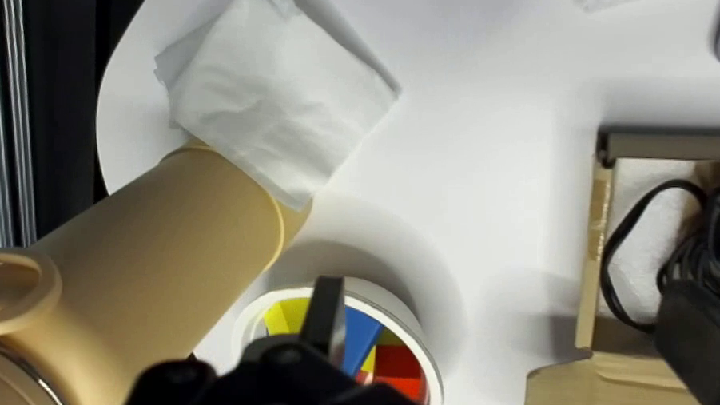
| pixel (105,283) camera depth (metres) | 0.261 |
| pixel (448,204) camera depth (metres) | 0.380 |
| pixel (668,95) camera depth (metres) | 0.307 |
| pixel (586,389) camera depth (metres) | 0.348 |
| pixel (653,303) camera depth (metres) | 0.346 |
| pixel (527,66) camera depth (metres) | 0.324 |
